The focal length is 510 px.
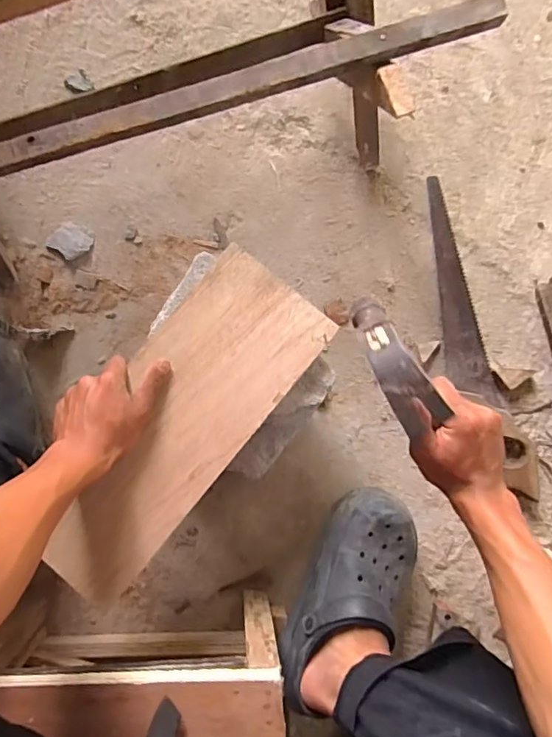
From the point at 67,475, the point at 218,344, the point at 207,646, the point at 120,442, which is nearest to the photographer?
the point at 67,475

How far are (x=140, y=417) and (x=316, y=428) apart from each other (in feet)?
0.898

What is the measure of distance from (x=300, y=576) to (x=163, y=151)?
0.610 metres

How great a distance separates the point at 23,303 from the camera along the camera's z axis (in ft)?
2.205

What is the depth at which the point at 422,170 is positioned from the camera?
73.0 cm

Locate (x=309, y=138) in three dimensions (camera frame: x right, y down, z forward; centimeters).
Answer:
(4.0, -32.1, 72.4)

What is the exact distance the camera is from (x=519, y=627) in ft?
1.354

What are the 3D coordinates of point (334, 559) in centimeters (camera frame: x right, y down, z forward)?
(6.3, 22.5, 61.9)

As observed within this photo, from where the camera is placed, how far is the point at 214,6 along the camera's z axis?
0.722 metres

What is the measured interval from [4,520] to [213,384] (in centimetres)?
25.4

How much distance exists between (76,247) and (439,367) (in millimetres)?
515

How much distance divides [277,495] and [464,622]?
28.2cm

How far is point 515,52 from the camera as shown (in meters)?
0.748

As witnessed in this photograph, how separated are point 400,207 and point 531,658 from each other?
1.776 ft

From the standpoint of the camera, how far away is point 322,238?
28.01 inches

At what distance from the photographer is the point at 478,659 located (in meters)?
0.539

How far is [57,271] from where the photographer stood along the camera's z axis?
0.675 m

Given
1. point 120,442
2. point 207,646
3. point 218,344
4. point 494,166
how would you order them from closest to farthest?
1. point 120,442
2. point 218,344
3. point 207,646
4. point 494,166

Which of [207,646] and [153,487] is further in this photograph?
[207,646]

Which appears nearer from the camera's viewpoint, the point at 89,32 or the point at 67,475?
the point at 67,475

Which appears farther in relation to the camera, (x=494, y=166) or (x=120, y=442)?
(x=494, y=166)

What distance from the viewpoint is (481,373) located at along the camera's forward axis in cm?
70.5

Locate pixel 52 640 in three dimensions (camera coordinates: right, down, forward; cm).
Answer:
(-29.5, 35.7, 63.3)
